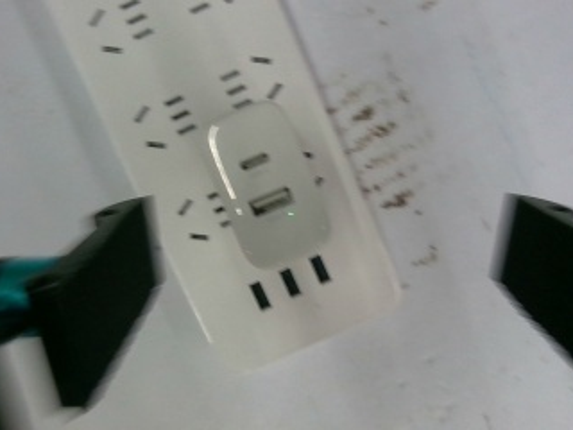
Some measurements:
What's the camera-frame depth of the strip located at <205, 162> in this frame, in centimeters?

Roughly 16.2 cm from the viewpoint.

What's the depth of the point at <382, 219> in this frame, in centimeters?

Roughly 19.4 cm from the viewpoint.

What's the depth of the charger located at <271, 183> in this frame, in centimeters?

Roughly 16.3 cm from the viewpoint.

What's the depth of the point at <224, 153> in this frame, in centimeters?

Roughly 16.1 cm from the viewpoint.

